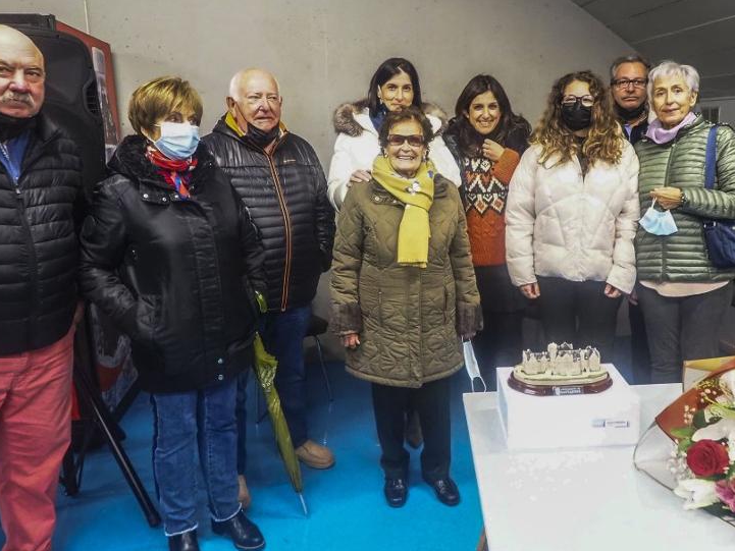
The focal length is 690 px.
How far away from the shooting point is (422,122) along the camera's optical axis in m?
2.24

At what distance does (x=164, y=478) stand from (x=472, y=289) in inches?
45.9

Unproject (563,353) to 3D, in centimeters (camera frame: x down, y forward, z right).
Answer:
(20, 175, 50)

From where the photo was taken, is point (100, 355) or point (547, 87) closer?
point (100, 355)

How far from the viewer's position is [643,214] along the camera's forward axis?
96.8 inches

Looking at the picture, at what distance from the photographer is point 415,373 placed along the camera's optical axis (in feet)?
7.47

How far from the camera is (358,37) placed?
12.7 ft

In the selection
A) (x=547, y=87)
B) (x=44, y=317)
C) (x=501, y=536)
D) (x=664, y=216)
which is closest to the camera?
(x=501, y=536)

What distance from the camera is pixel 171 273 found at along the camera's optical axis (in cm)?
195

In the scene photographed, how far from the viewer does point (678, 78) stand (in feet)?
7.67

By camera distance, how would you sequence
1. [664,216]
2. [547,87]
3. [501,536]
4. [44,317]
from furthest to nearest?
[547,87], [664,216], [44,317], [501,536]

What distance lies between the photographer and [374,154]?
264 centimetres

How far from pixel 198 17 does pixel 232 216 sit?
80.0 inches

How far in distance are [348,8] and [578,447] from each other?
3.02 meters

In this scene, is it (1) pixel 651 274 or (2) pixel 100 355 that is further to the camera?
(2) pixel 100 355

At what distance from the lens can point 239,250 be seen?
7.00 feet

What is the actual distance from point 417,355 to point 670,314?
96 cm

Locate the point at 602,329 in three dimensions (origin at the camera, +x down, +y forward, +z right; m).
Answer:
(0.21, 2.61, 0.90)

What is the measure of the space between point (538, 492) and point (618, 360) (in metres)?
2.85

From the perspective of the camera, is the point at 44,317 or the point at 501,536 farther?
the point at 44,317

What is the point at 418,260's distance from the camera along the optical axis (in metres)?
2.17

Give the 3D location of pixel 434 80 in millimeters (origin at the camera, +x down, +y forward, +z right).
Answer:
(-1110, 4005, 390)

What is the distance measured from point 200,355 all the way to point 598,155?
1.51 meters
